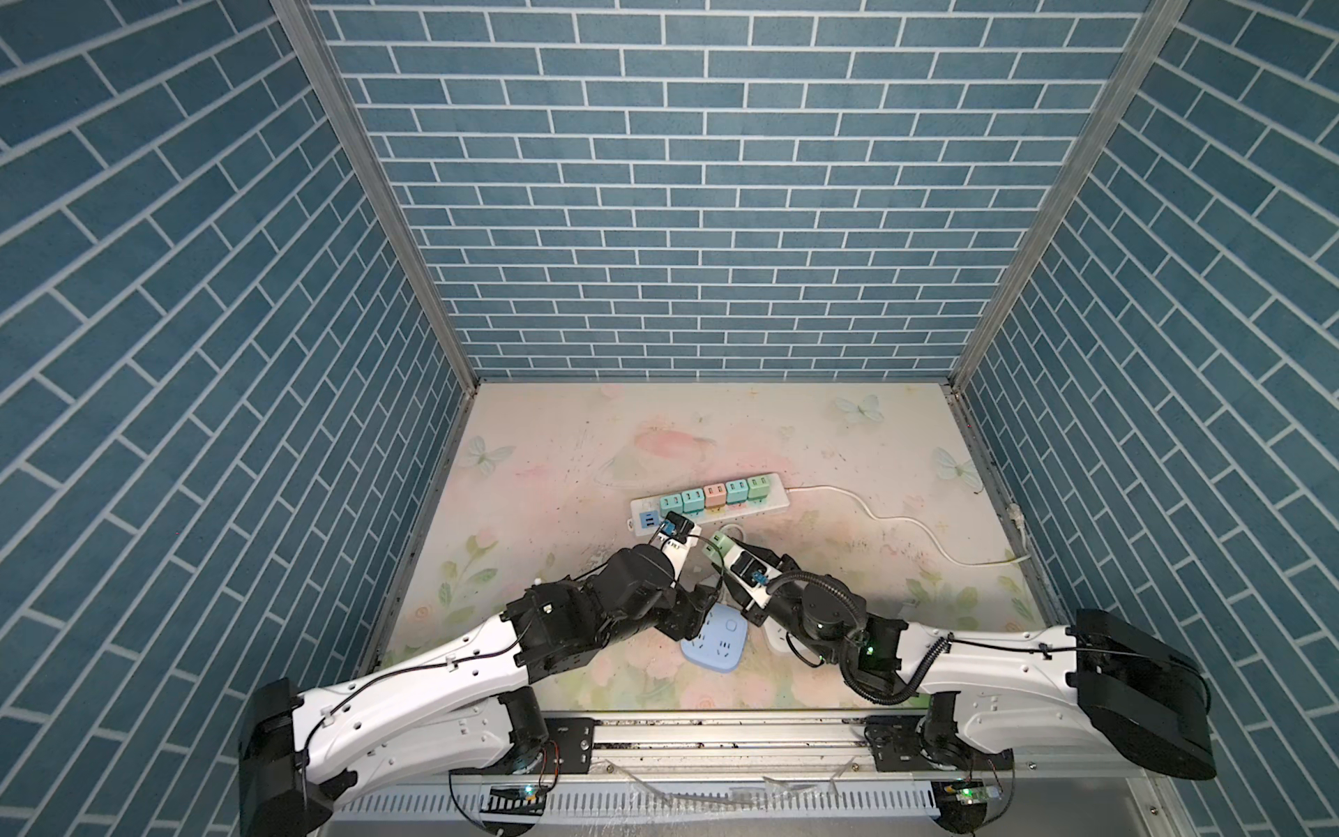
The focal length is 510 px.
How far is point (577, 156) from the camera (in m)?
0.872
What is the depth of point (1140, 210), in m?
0.770
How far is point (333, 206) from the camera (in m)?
0.805
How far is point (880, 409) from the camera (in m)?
1.194
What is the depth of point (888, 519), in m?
1.003
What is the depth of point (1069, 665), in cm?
46.2
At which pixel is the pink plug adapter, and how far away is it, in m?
(715, 495), 0.950 m
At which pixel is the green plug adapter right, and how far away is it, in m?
(758, 487), 0.966 m
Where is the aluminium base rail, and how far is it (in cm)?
(669, 770), 74.4 cm
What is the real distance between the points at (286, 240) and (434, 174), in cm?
28.4
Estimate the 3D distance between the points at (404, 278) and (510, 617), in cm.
79.8
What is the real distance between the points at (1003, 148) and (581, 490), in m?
0.979
